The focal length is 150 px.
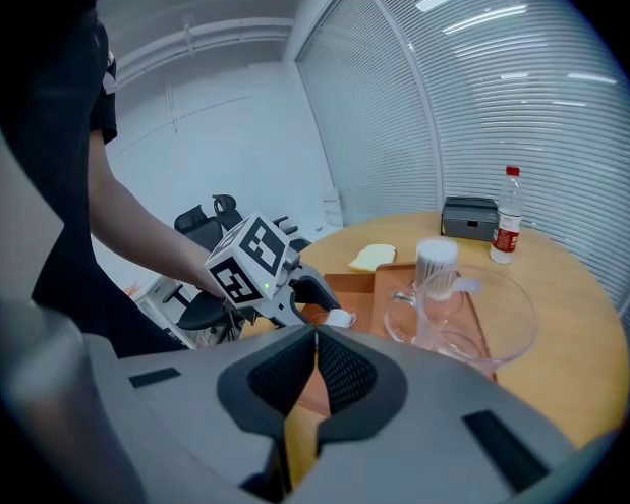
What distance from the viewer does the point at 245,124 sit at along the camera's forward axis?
1256mm

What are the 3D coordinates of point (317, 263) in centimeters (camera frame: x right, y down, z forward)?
(0.7, 3.7, 51.1)

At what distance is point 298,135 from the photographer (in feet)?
4.73

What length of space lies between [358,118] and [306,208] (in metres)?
1.07

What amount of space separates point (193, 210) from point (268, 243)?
56.64 inches

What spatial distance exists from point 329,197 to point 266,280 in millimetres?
1636

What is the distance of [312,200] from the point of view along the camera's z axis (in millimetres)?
1756

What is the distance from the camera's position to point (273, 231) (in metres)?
0.18

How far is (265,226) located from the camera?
173mm

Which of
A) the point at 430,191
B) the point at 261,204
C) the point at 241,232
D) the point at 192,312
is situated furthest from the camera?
the point at 261,204

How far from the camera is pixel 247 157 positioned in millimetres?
1369

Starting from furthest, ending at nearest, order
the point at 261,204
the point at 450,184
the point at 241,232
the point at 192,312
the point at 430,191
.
the point at 261,204 > the point at 192,312 > the point at 430,191 > the point at 450,184 > the point at 241,232

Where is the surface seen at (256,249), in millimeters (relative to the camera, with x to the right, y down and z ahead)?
(-59, -2, 152)

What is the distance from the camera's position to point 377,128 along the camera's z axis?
2.656ft

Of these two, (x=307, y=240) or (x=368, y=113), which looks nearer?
(x=368, y=113)

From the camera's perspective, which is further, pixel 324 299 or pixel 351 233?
pixel 351 233

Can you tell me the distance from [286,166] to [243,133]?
0.58 metres

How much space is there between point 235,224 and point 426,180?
1373 millimetres

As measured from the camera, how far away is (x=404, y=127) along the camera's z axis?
25.70 inches

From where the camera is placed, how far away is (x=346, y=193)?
1451 mm

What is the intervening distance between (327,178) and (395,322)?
1690 mm

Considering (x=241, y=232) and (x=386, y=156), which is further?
(x=386, y=156)

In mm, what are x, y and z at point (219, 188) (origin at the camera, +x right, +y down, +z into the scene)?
(-974, -638, 1361)
